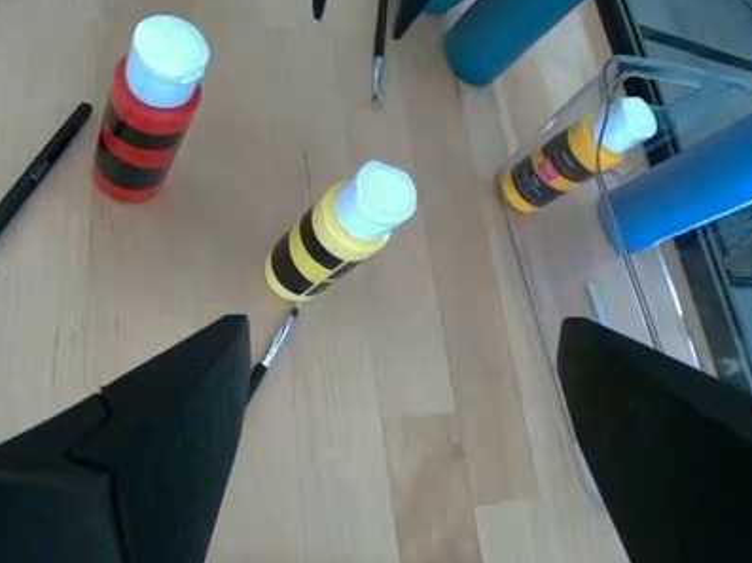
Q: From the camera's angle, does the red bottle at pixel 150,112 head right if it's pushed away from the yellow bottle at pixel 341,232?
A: no
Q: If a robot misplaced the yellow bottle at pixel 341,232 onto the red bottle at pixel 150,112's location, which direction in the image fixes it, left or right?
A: right
